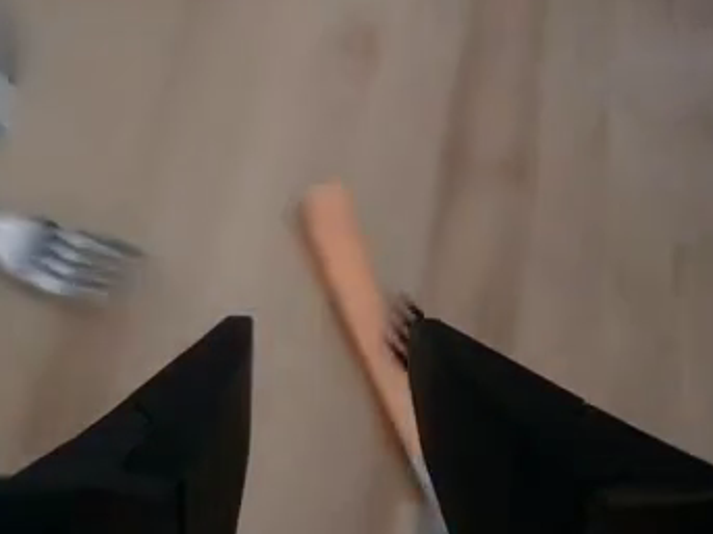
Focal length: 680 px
depth of the point at (433, 474) Answer: Maybe 9.5 centimetres.
Is the distance from the camera to the point at (223, 414) smaller than the distance from the camera to the point at (533, 154)? Return a boolean. Answer: true
Am I right that the point at (190, 212) is closer to the camera than the point at (167, 431), or not? Return a boolean. Answer: false
What depth does the camera see the point at (549, 150) at? Answer: Its depth is about 35.8 centimetres.
Is the camera more than 60 centimetres away from the point at (564, 352)? Return a boolean. Answer: false
